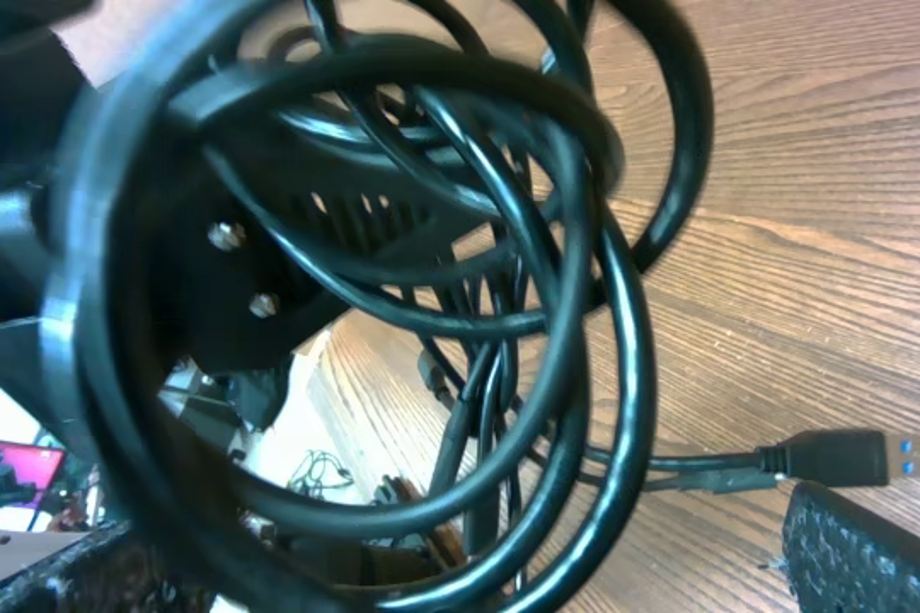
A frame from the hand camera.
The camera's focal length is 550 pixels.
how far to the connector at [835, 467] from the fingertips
About 0.260 meters from the connector at [835, 467].
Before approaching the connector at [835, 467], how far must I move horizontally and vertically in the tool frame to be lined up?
Go 0.165 meters right and 0.127 meters down.
